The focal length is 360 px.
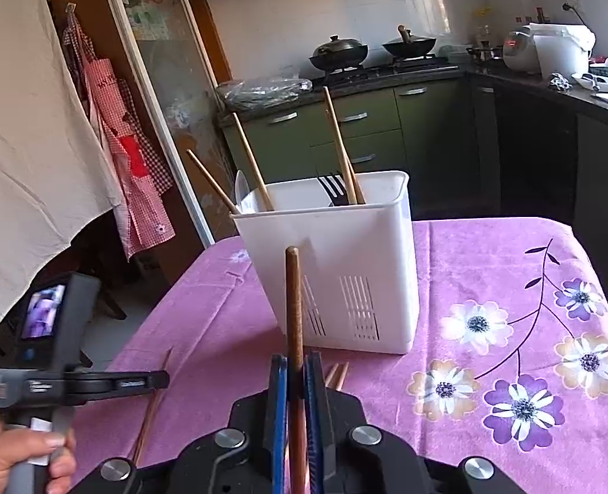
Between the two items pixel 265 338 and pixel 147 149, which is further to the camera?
pixel 147 149

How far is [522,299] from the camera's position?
33.5cm

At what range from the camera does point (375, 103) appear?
1.662 metres

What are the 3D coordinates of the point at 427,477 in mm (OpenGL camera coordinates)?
(27, -49, -64)

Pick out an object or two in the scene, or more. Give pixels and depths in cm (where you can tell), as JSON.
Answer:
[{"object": "pink-clothed bench", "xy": [498, 257], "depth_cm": 40.3}, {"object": "dark chopstick", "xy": [293, 397]}, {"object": "white utensil holder", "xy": [340, 268], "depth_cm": 28.7}]

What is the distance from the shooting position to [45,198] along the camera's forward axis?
962mm

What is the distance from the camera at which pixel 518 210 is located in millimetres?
1408

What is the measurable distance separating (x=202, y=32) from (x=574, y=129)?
6.205ft

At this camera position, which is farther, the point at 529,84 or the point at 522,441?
the point at 529,84

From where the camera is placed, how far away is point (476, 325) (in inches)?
12.81

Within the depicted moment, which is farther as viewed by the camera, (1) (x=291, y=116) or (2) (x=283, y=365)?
(1) (x=291, y=116)

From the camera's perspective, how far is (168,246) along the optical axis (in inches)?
57.80

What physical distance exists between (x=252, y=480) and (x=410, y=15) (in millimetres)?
2419

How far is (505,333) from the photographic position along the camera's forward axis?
306 mm

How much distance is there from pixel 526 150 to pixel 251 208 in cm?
129.1

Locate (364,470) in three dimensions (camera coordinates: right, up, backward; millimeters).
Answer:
(14, -49, -69)

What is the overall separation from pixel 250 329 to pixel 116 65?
1.212 meters

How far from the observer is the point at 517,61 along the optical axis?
1160 millimetres
